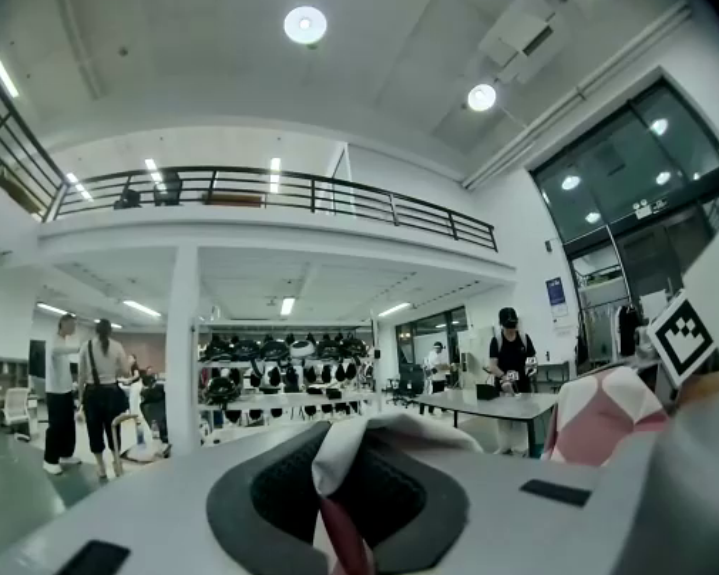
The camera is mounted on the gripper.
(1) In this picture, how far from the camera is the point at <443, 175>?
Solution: ~456 centimetres.
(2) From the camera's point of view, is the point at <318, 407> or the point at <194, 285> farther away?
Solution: The point at <318, 407>.
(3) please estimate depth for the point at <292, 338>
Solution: ~257 centimetres.
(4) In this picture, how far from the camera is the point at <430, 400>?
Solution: ~177 centimetres.
